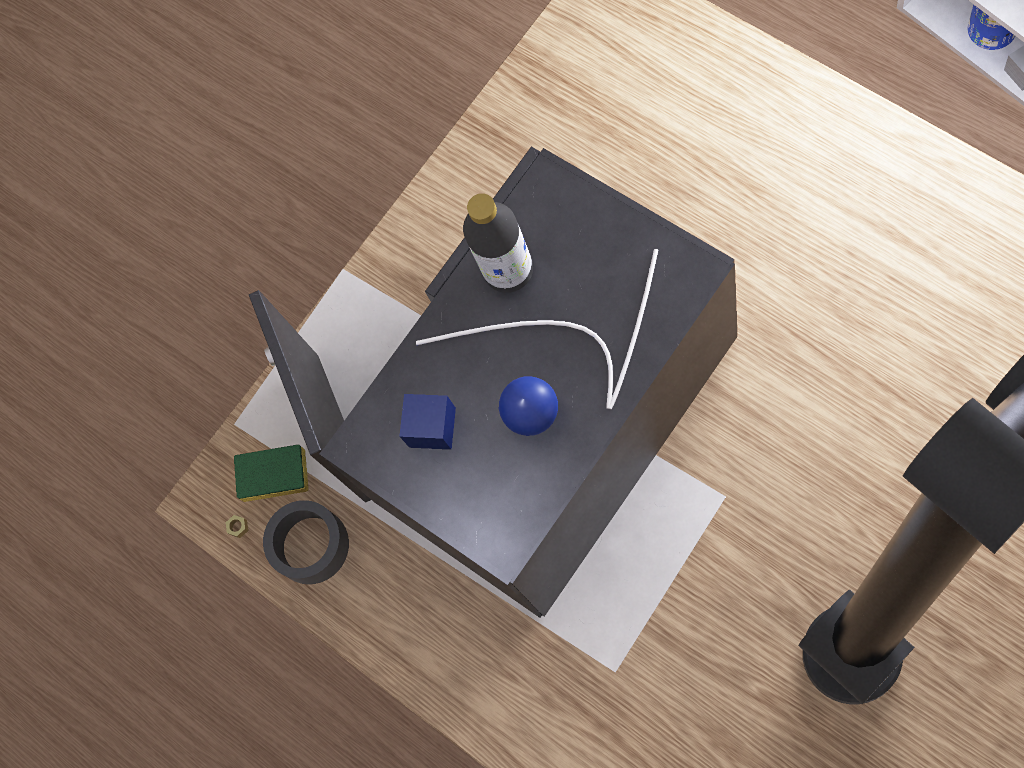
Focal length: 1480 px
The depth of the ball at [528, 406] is one hundred sixty-two centimetres.
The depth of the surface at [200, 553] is two hundred sixty-three centimetres.
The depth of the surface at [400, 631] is one hundred ninety-one centimetres.
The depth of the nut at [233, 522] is one hundred ninety-eight centimetres.
